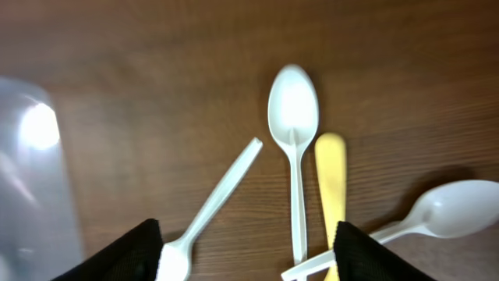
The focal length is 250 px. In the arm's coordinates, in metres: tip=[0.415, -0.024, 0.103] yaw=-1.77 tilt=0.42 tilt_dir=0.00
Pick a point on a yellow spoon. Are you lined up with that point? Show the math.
Yellow spoon: pixel (330, 144)
Going straight down, the gripper lands at: (259, 180)
Error right in the image ≈ 0.053 m
Error up in the image ≈ 0.030 m
Image right, in the arm's axes = (cos(yaw), sin(yaw)) = (cos(-1.77), sin(-1.77)) = (-0.198, -0.980)
Image up, in the arm's axes = (-sin(yaw), cos(yaw)) = (0.980, -0.198)
Move = error right × image right + error up × image up = 0.053 × (-0.198, -0.980) + 0.030 × (0.980, -0.198) = (0.019, -0.058) m
New position = tip + move = (0.415, -0.024) + (0.019, -0.058) = (0.434, -0.082) m
Distance to move = √(0.019² + (-0.058)²) = 0.061 m
Lined up (within 0.02 m)? 0.061 ≥ 0.02, so no
